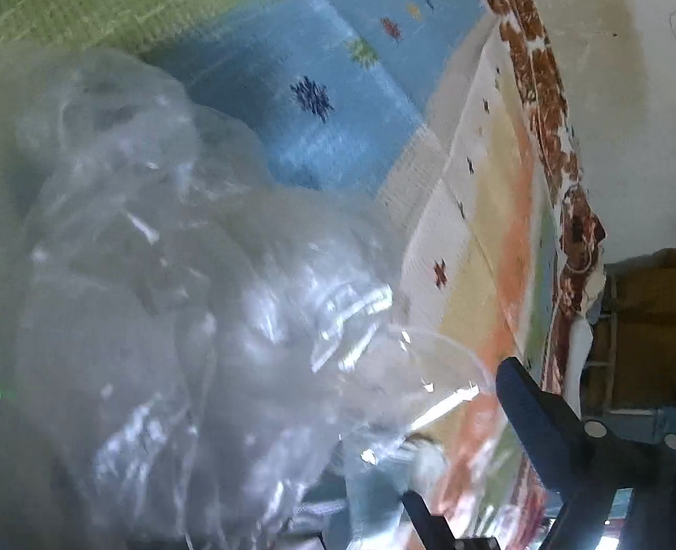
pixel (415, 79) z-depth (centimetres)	19
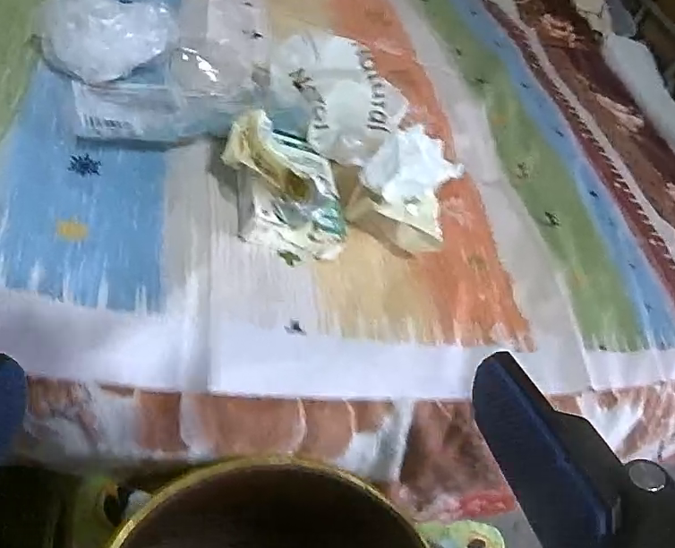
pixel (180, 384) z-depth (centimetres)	30
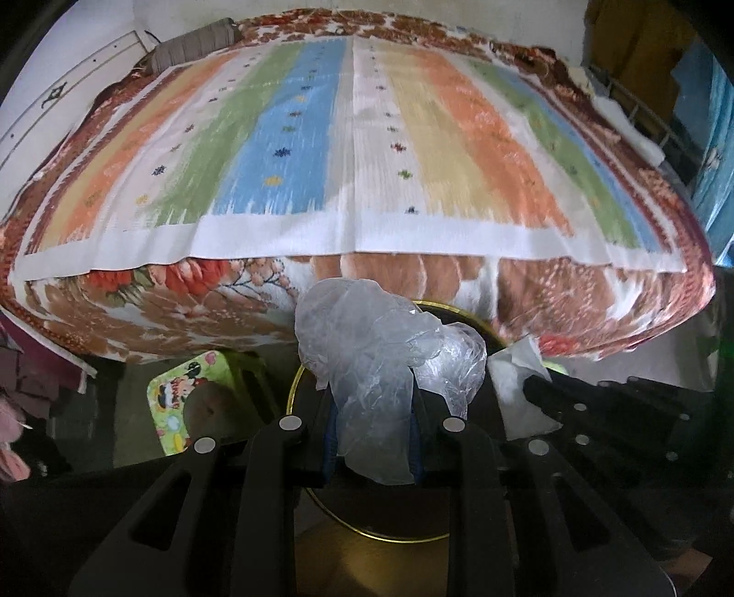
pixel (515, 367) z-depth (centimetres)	16
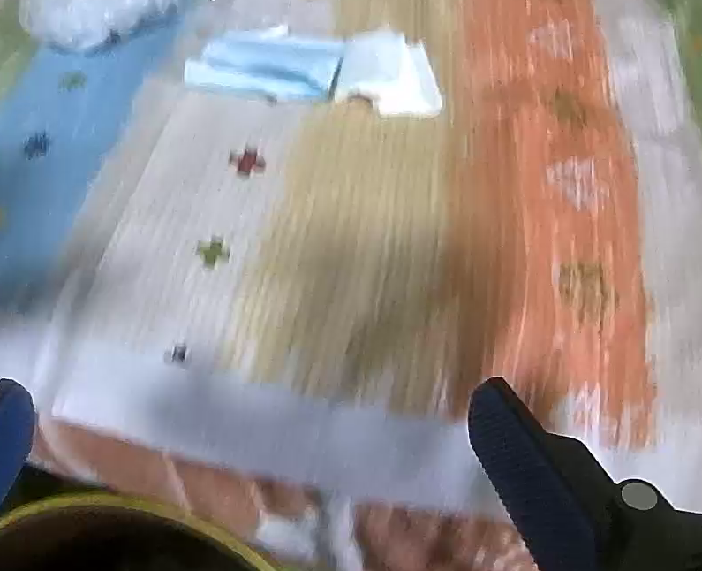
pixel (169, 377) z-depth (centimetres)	23
